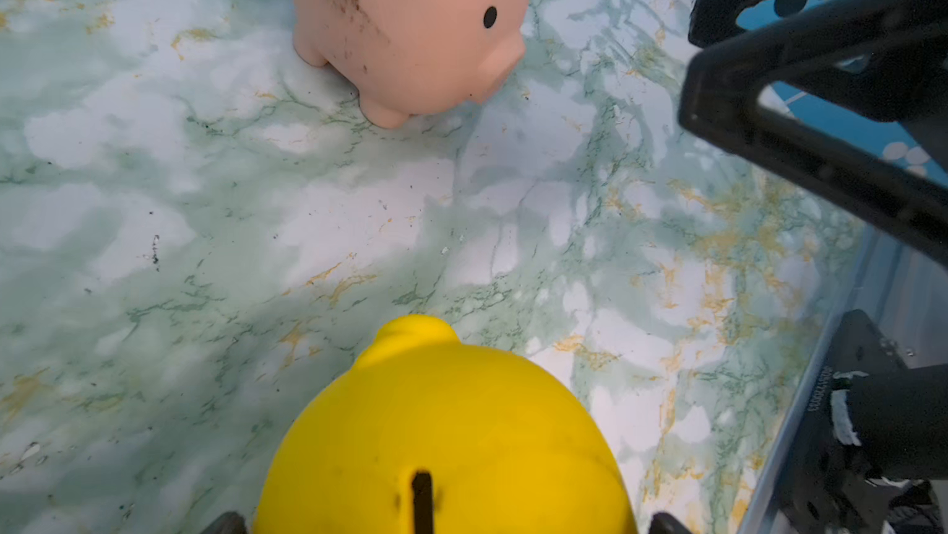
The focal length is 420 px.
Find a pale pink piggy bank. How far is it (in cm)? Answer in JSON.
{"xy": [411, 18], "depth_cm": 16.6}
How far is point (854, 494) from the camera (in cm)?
25.1
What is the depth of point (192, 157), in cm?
18.5
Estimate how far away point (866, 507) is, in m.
0.25
